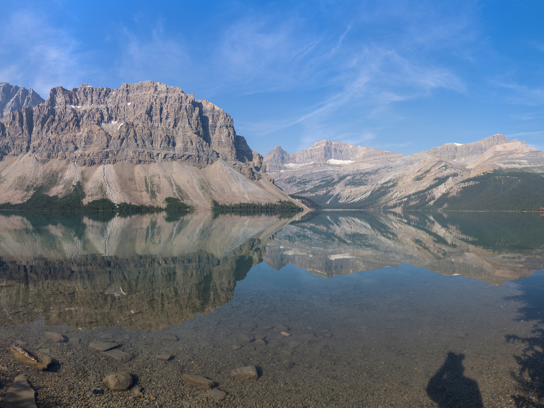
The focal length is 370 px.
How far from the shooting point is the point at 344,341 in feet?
71.1

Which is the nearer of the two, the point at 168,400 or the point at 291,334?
the point at 168,400

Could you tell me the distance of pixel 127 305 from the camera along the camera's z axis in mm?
26174

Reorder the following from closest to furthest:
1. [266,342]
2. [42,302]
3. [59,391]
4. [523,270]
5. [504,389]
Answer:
[59,391] → [504,389] → [266,342] → [42,302] → [523,270]

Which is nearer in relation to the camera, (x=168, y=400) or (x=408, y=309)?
(x=168, y=400)

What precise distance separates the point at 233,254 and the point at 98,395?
44.5 m

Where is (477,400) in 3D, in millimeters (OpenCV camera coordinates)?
(8086, 7946, 16287)

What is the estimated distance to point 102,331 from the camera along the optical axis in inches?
809

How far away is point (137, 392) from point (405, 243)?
7125 centimetres

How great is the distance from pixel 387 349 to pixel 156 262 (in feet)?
109

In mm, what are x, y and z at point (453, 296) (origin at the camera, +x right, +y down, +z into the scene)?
(14848, 7813, 33653)

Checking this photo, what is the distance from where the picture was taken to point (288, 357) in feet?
62.8

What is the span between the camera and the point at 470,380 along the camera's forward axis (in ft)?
58.8

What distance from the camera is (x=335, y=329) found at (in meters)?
23.7

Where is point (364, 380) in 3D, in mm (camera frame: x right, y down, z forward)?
(3931, 7877, 17116)

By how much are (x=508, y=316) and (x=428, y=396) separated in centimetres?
1539

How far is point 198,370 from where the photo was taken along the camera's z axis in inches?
662

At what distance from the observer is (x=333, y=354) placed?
19731 millimetres

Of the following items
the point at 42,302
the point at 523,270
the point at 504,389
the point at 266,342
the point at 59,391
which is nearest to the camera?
the point at 59,391

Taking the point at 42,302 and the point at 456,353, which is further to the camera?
the point at 42,302

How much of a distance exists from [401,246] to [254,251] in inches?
1127

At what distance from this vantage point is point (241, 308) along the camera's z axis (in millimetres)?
27634

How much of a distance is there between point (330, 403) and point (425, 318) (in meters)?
14.2
